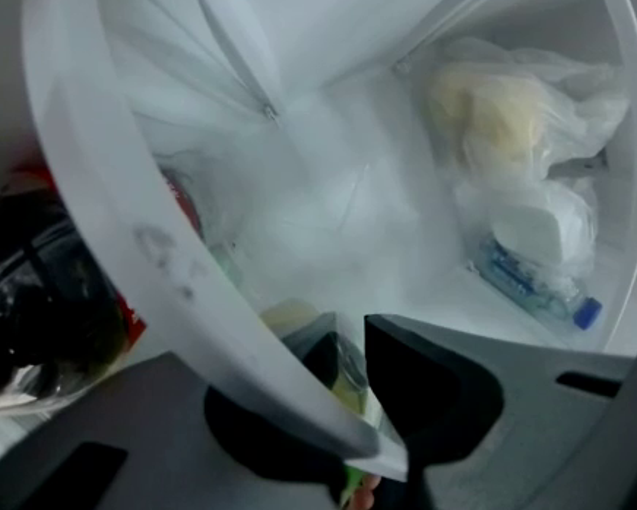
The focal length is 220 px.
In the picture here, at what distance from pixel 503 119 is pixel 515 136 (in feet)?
0.067

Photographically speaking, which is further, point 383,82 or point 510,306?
point 510,306

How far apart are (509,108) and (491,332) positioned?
30.3 cm

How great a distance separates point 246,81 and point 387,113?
210mm

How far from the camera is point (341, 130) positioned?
0.266m

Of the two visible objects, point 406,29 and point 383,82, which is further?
point 383,82

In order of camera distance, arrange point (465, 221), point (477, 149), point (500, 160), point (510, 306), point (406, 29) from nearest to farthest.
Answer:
1. point (406, 29)
2. point (500, 160)
3. point (477, 149)
4. point (510, 306)
5. point (465, 221)

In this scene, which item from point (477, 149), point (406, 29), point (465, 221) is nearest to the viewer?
point (406, 29)

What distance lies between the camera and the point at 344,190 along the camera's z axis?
0.304 metres

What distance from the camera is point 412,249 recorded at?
1.167 ft

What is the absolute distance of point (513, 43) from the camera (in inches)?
5.37

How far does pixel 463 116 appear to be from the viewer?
18.2 cm

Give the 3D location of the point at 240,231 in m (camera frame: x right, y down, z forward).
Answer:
(-0.114, -0.032, 0.318)

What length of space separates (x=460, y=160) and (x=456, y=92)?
9.3cm

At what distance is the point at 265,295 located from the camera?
36.7cm

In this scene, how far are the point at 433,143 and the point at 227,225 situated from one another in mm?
333

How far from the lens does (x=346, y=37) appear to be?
0.400 feet

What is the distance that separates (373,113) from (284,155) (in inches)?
5.44

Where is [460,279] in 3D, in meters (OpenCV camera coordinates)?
(0.265, 0.056, 0.369)

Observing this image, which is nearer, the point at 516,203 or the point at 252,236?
the point at 516,203

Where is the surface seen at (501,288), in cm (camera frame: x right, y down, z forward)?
(29.3, 6.8, 29.2)

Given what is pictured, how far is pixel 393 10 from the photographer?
0.095 meters

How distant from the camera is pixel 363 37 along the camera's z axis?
129 mm
